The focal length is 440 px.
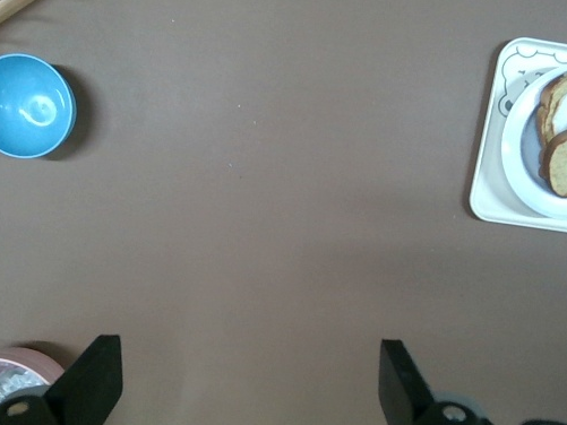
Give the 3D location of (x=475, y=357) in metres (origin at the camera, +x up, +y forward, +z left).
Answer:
(-0.230, 0.702, -0.305)

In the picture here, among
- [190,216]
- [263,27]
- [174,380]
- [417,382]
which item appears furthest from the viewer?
[174,380]

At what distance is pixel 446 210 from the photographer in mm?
663

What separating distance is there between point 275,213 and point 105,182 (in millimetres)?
254

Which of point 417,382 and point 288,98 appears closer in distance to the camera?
point 417,382

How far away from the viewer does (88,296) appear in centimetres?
66.9

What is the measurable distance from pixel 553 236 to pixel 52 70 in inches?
29.89

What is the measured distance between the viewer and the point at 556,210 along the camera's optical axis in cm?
66.1

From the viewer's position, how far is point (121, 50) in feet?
1.994

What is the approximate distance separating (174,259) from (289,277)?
0.574 feet

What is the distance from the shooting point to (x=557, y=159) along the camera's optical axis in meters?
0.599

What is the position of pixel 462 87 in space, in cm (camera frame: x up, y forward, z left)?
(18.2, 63.2, -26.0)

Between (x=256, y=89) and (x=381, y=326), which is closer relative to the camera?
(x=256, y=89)

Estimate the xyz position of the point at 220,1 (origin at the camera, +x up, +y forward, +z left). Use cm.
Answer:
(29.6, 60.1, 8.9)

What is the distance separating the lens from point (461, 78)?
0.630 m

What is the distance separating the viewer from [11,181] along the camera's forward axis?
63.5cm

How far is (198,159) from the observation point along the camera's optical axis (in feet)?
2.093

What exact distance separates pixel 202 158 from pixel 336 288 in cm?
28.3

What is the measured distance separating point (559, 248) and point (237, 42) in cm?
57.7

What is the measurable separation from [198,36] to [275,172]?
0.725ft

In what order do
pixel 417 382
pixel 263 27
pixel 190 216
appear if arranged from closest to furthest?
1. pixel 417 382
2. pixel 263 27
3. pixel 190 216

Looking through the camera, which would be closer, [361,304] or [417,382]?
[417,382]

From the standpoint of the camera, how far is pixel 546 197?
25.86 inches
